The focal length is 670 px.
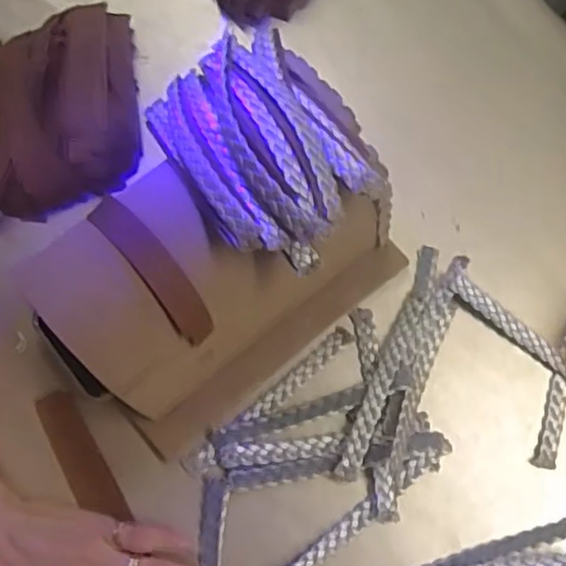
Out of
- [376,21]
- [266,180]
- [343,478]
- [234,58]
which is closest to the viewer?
[266,180]

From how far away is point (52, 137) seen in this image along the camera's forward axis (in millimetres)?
465

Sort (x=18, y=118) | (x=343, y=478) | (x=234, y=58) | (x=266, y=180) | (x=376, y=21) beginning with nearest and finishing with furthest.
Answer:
(x=266, y=180) → (x=234, y=58) → (x=343, y=478) → (x=18, y=118) → (x=376, y=21)

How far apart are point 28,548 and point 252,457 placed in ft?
0.450

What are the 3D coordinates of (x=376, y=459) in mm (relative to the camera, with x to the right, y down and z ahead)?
(59, 112, 425)

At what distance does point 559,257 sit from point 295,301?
0.195 meters

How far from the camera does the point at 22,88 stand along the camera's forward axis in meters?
0.475

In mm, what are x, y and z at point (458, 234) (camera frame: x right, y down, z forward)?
(125, -34, 474)

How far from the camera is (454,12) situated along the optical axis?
0.526 meters

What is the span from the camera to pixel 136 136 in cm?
48.0

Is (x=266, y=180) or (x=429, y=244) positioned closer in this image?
(x=266, y=180)

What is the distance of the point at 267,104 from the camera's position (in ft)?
1.166

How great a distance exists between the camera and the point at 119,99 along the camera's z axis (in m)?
0.476

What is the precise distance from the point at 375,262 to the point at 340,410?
0.332 feet

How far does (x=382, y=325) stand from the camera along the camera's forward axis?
1.495 feet

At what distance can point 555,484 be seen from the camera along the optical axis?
428mm

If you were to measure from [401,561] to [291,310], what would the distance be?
17.3 centimetres

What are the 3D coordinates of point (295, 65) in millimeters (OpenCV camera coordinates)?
(7, -124, 388)

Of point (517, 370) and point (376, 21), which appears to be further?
point (376, 21)

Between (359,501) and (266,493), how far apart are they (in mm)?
60

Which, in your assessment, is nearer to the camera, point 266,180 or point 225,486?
point 266,180

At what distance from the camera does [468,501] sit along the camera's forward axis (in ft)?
1.399

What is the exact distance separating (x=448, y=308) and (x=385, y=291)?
0.146ft
